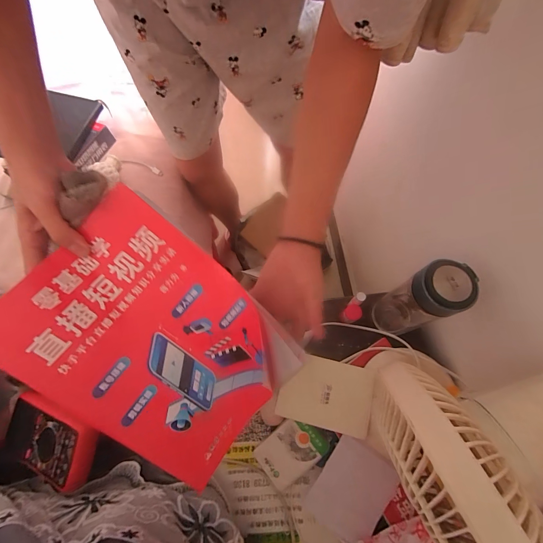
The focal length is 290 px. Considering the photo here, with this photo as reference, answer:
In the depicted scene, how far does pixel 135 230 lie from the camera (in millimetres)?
317

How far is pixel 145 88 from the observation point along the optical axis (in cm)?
49.0

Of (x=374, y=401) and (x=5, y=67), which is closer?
(x=5, y=67)

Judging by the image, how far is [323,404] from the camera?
46.4 centimetres

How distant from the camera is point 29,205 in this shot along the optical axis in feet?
0.934

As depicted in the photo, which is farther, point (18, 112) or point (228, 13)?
point (228, 13)

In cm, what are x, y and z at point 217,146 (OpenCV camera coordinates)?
(-12.3, -28.6, 66.9)

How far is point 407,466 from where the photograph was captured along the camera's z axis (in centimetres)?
23.7

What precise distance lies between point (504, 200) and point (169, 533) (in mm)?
603

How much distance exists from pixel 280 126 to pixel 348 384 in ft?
1.651

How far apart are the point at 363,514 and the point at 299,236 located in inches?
16.97

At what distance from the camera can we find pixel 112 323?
12.44 inches

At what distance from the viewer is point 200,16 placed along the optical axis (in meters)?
0.399

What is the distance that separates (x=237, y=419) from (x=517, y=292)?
1.394 feet

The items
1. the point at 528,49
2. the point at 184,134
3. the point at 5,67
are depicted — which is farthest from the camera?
the point at 184,134

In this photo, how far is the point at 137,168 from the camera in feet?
2.155

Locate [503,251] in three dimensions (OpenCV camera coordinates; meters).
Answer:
(0.344, -0.030, 0.432)

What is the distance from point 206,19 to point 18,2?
0.212m

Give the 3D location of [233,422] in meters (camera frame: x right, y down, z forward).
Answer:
(-0.046, 0.183, 0.353)

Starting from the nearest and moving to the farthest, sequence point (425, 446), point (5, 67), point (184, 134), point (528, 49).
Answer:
1. point (425, 446)
2. point (5, 67)
3. point (528, 49)
4. point (184, 134)

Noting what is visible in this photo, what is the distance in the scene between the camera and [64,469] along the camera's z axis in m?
0.391

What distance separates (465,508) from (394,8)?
36.8cm

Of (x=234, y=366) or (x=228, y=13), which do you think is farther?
(x=228, y=13)
